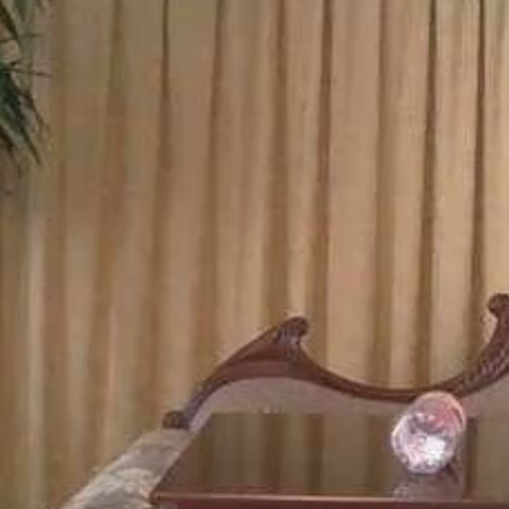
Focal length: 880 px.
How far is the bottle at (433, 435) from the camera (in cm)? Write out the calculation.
Physical span ≈ 6.5 cm
Opposite edges: (406, 408), (455, 457)
Apparent span = √((455 - 406)² + (457 - 408)²) = 69 px
Depth = focal length × physical span / apparent span = 880 × 6.5 / 69 = 82.9 cm
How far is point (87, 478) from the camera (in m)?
2.86
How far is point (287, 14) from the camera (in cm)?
285.1
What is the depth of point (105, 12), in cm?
282.0
